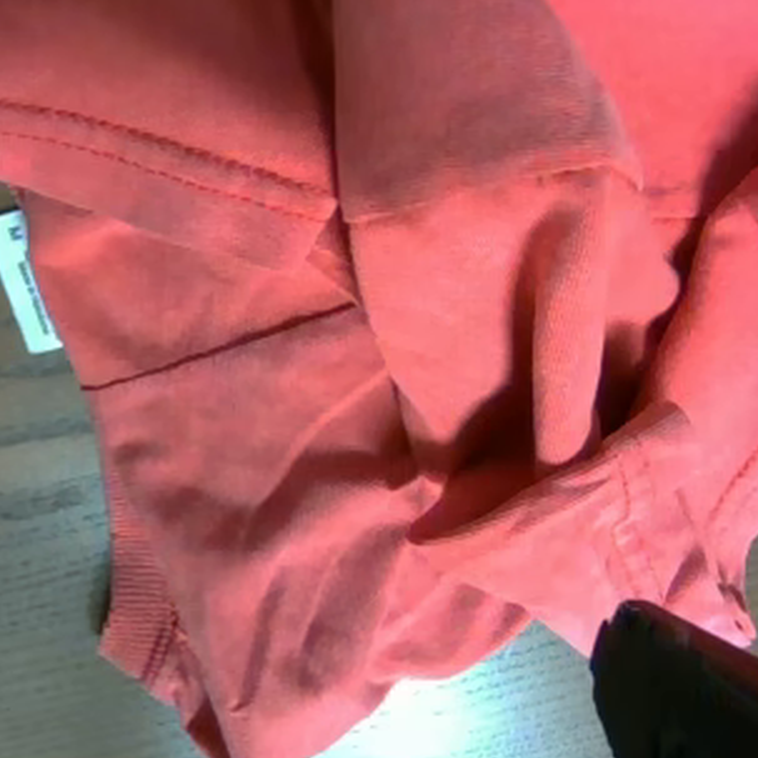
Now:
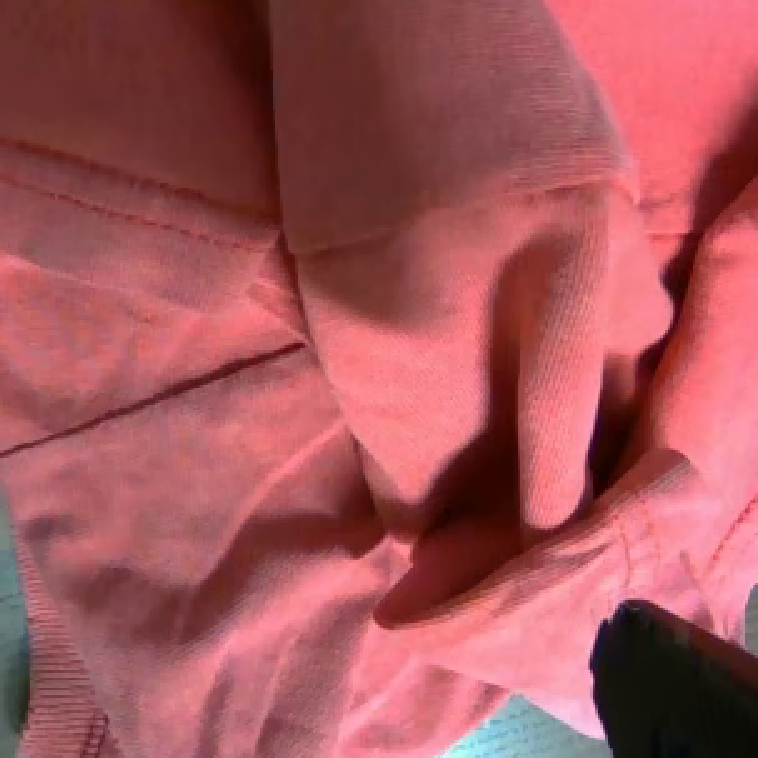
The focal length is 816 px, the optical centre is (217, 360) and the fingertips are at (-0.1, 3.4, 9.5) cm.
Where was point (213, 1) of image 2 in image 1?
[290, 17]
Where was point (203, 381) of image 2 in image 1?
[268, 333]
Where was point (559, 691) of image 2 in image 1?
[564, 608]
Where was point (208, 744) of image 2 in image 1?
[262, 639]
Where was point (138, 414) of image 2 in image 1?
[213, 358]
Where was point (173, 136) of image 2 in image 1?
[254, 125]
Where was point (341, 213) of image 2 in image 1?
[386, 190]
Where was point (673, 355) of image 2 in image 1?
[677, 324]
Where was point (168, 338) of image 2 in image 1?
[240, 296]
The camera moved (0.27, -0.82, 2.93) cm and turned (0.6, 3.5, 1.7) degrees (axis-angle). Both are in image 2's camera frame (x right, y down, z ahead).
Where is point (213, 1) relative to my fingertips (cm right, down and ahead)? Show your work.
In image 1: (290, 17)
Lens distortion: small
Corrected for the turn = (290, 17) rotated by (-0.6, -3.5, -1.7) degrees = (230, 27)
Disparity in y = 27 − 1 = 26 px
Pixels from centre = 27 − 360 = -333 px
Depth = (focal length × move down − pixels from centre × move ahead) ÷ disparity = (816 × (-0.82) − (-333) × 2.93) ÷ 26 = (-669.12 − (-975.69)) ÷ 26 = 306.57 ÷ 26 = 11.8 cm
Right of the camera = (x − centre x) × depth ÷ focal length = (213 − 217) × 11.8 ÷ 816 = -0.1 cm
Down from the camera = (y − centre y) × depth ÷ focal length = (1 − 360) × 11.8 ÷ 816 = -5.2 cm
Offset = (right, down, depth) − fingertips = (-0.1, -5.2, 11.8) − (-0.1, 3.4, 9.5) = (0.0, -8.6, 2.3) cm
Between the fingers? no
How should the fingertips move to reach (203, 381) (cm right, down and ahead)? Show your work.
In image 1: (268, 333)
Lens distortion: small
Corrected for the turn = (268, 333) rotated by (-0.6, -3.5, -1.7) degrees = (217, 341)
Disparity in y = 341 − 381 = -40 px
Pixels from centre = 341 − 360 = -19 px
Depth = (focal length × move down − pixels from centre × move ahead) ÷ disparity = (816 × (-0.82) − (-19) × 2.93) ÷ (-40) = (-669.12 − (-55.67)) ÷ (-40) = -613.45 ÷ (-40) = 15.3 cm
Right of the camera = (x − centre x) × depth ÷ focal length = (203 − 217) × 15.3 ÷ 816 = -0.3 cm
Down from the camera = (y − centre y) × depth ÷ focal length = (381 − 360) × 15.3 ÷ 816 = 0.4 cm
Offset = (right, down, depth) − fingertips = (-0.3, 0.4, 15.3) − (-0.1, 3.4, 9.5) = (-0.2, -3.0, 5.8) cm
Between the fingers? no
